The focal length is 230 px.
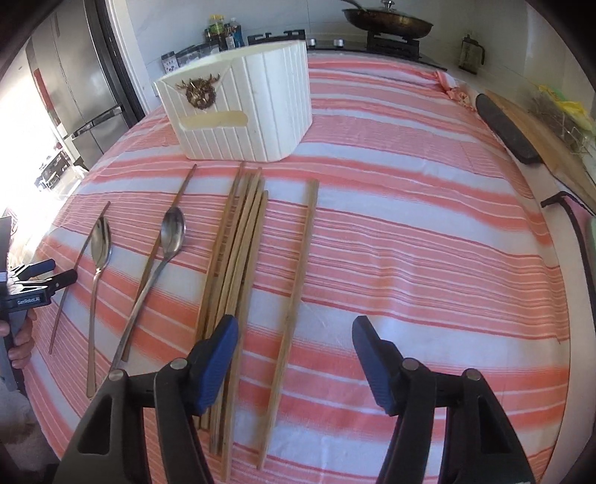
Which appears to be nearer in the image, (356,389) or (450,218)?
(356,389)

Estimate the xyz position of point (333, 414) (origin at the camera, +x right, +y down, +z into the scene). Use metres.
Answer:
(0.024, 0.094, 0.111)

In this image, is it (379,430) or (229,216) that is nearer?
(379,430)

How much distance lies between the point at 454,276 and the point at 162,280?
23.8 centimetres

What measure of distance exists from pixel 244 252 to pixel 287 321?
0.209 ft

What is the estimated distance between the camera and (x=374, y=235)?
17.3cm

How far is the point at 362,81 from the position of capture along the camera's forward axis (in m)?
0.384

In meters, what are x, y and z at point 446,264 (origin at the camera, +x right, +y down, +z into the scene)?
(0.120, 0.006, 0.152)

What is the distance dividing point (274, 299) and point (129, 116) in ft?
3.298

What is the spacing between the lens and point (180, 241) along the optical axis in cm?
18.1

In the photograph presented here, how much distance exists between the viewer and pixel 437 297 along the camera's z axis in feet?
0.460

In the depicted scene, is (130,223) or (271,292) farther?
(130,223)

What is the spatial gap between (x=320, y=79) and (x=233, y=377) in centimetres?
55.7

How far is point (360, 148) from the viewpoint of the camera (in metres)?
0.235

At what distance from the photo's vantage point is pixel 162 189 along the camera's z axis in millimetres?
240

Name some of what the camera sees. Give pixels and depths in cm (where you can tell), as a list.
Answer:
- cream utensil box (242, 112): 18.6 cm
- single chopstick (294, 297): 15.4 cm
- dark-edged mat (574, 216)
- cutting board (541, 137)
- wok (386, 18)

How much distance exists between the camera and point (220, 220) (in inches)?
7.80

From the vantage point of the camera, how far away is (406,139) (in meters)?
0.241
